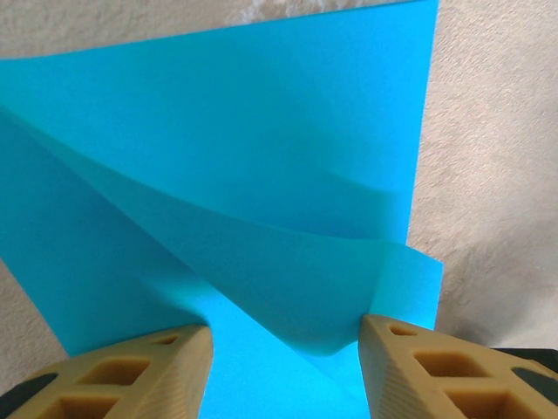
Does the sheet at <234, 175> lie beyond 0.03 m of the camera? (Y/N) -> Y
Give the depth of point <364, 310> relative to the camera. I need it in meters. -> 0.102 m
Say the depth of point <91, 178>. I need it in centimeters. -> 6.2 cm
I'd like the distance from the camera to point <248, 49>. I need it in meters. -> 0.063 m
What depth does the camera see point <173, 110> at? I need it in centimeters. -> 6.2 cm
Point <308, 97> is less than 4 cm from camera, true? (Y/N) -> N
